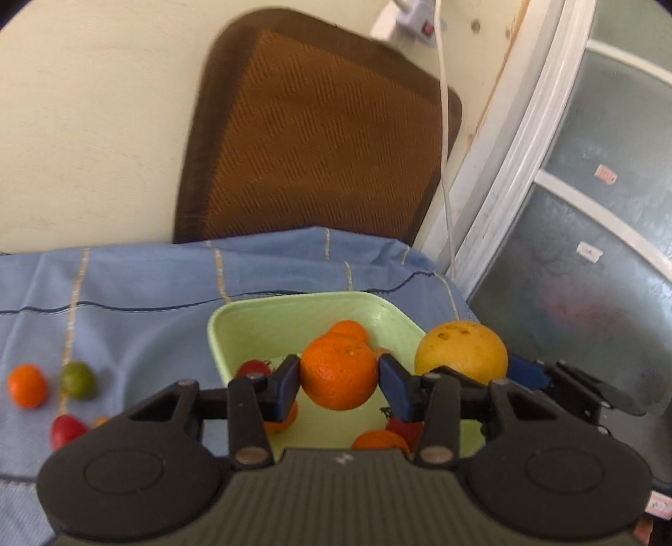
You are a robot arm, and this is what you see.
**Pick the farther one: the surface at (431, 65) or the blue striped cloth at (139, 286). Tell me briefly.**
The farther one is the surface at (431, 65).

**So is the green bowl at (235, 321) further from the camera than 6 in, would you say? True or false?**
true

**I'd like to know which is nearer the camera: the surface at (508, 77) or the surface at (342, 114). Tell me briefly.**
The surface at (342, 114), by the look of it.

